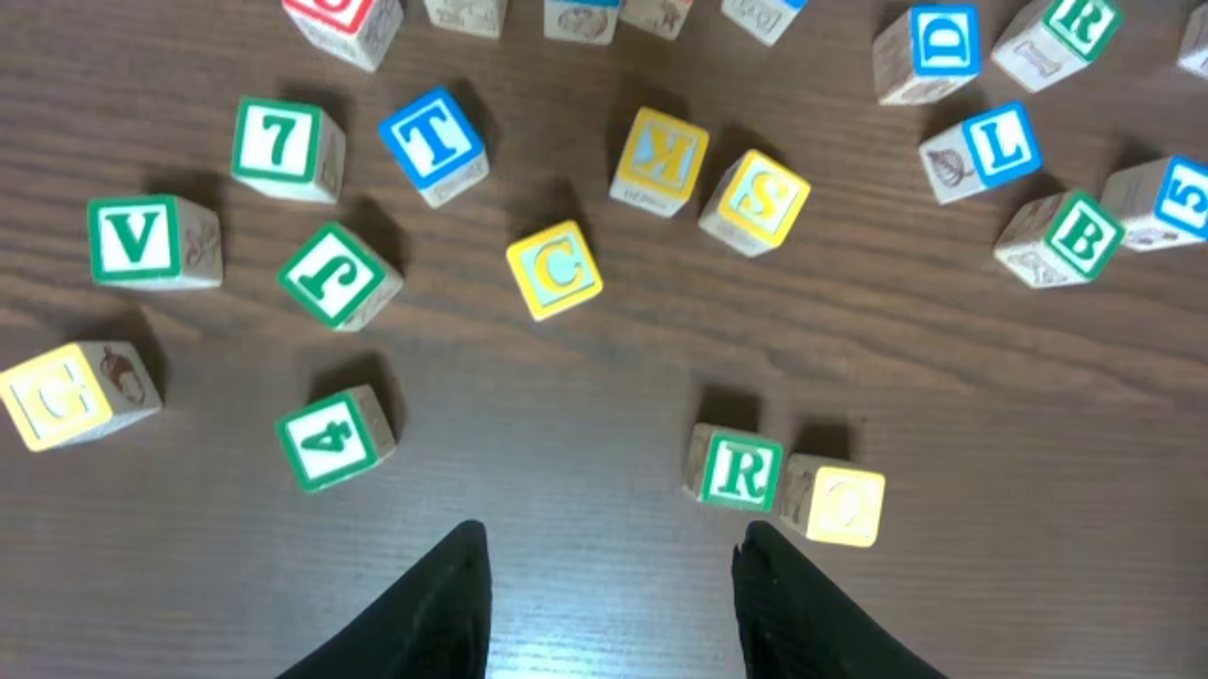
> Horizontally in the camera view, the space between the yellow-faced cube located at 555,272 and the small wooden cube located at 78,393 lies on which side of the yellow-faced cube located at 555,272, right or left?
left
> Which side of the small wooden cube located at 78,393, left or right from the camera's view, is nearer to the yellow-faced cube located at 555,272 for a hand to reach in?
right
